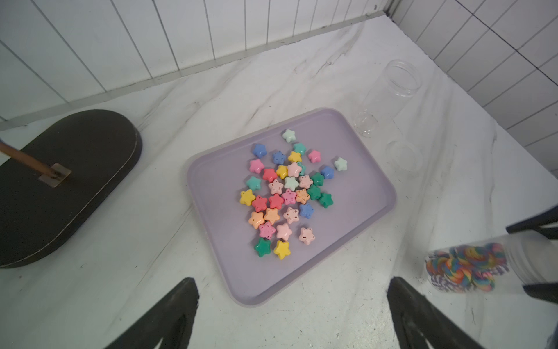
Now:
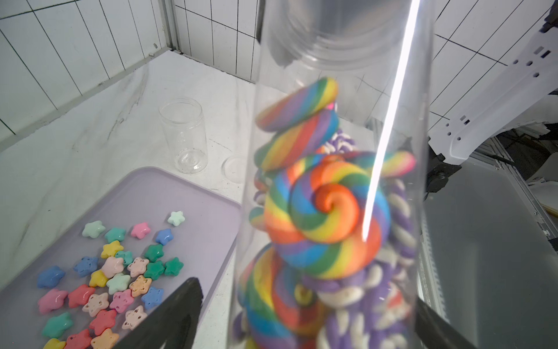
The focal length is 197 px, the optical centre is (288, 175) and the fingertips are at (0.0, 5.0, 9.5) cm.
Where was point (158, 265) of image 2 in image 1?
[318, 191]
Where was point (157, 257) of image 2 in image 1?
[318, 184]
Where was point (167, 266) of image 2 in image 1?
[323, 196]
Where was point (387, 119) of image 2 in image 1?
out of view
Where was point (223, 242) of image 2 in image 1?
[366, 210]
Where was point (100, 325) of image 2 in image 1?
[274, 203]
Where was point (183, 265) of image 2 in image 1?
[332, 203]
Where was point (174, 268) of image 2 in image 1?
[327, 201]
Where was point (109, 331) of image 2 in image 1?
[276, 211]
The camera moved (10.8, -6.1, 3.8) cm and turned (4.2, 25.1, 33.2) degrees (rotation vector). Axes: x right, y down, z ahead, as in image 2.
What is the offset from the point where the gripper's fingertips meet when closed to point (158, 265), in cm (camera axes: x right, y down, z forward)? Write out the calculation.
In image 1: (318, 191)
Lens distortion: small
Corrected for the turn = (318, 191) rotated by (-4.2, -25.1, -33.2) degrees = (243, 211)
Disparity in x = 243 - 158 = 85 px
Pixels from centre = 243 - 288 = -45 px
Depth = (focal length * move right - pixels from centre * move ahead) / disparity = (197 * 10.8 - (-45) * 3.8) / 85 = (2127.6 - (-171)) / 85 = 2298.6 / 85 = 27.0 cm
Right of the camera ≈ -17.9 cm
Down from the camera ≈ 11.7 cm
From the fingertips = (right, down, depth) - fingertips = (-17.9, 11.7, 27.0) - (0.0, 5.0, 9.5) = (-17.9, 6.7, 17.5) cm
Would the fingertips close on that exact spot? no
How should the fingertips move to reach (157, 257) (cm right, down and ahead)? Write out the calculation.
In image 1: (318, 184)
Lens distortion: small
Corrected for the turn = (318, 184) rotated by (-4.2, -25.1, -33.2) degrees = (239, 205)
Disparity in x = 239 - 157 = 82 px
Pixels from centre = 239 - 288 = -49 px
Depth = (focal length * move right - pixels from centre * move ahead) / disparity = (197 * 10.8 - (-49) * 3.8) / 82 = (2127.6 - (-186.2)) / 82 = 2313.8 / 82 = 28.2 cm
Right of the camera ≈ -18.9 cm
Down from the camera ≈ 11.1 cm
From the fingertips = (right, down, depth) - fingertips = (-18.9, 11.1, 28.2) - (0.0, 5.0, 9.5) = (-18.9, 6.1, 18.7) cm
Would the fingertips close on that exact spot? no
